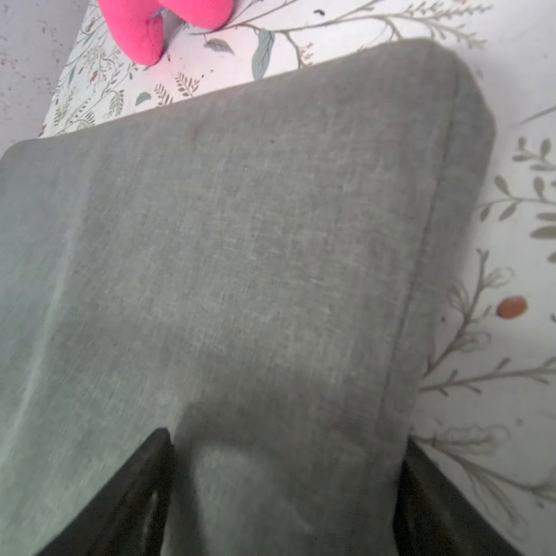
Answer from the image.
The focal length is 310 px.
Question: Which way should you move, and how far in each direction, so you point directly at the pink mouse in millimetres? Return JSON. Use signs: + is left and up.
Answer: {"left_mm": 105, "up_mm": 140}

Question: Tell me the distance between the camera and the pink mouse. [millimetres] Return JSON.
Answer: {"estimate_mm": 218}

